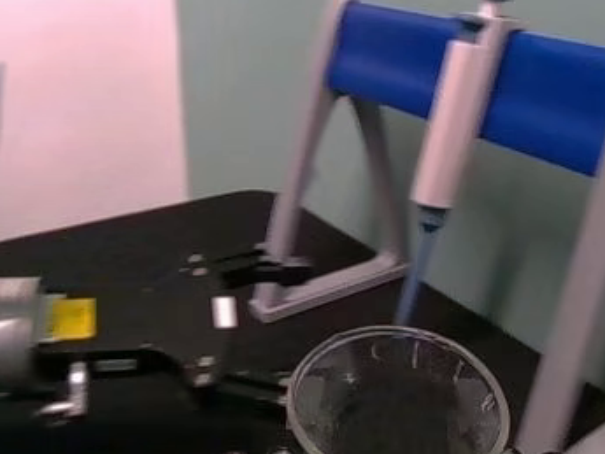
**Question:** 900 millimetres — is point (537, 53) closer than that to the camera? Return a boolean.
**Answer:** true

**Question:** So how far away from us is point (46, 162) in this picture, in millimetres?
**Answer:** About 1052 millimetres from the camera.

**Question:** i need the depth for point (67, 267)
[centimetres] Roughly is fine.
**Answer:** It's roughly 70 centimetres from the lens.

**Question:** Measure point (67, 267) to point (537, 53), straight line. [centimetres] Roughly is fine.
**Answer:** My estimate is 50 centimetres.

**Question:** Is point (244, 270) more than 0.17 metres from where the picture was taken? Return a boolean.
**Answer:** true

